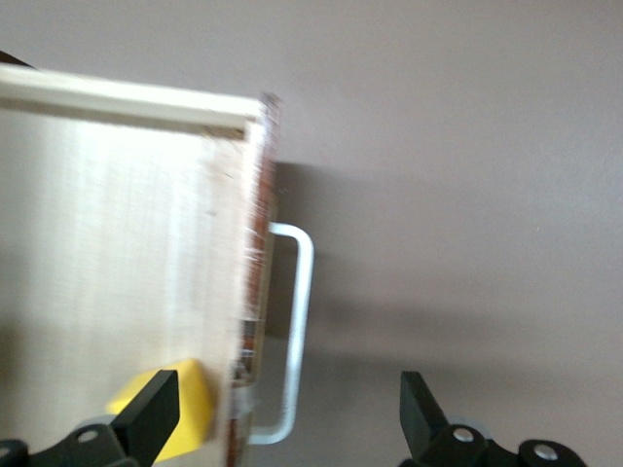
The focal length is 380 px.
From where this photo was taken, how far away is the point at (x=348, y=146)?
=> 39.7cm
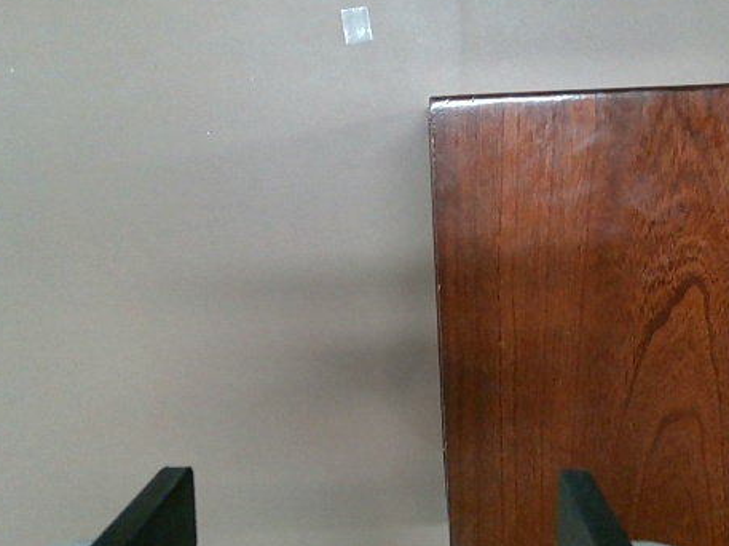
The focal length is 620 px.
From where this photo was taken, how far away is the point at (x=533, y=171)?
=> 35.5cm
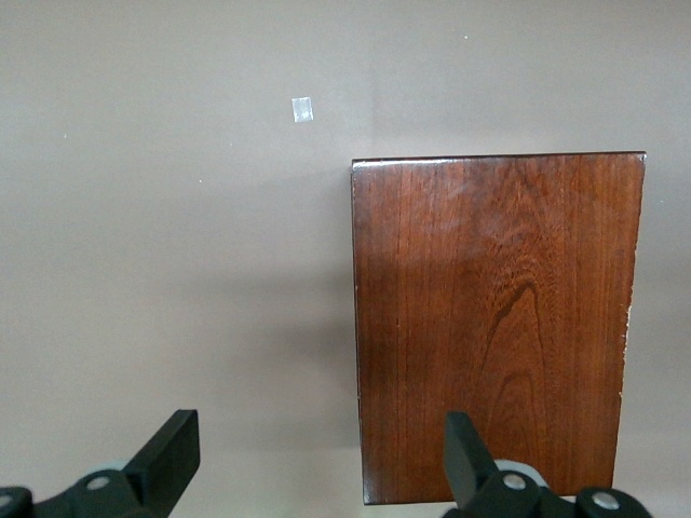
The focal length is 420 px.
From where this photo was taken, how far away is the point at (x=374, y=276)?
=> 37.6cm
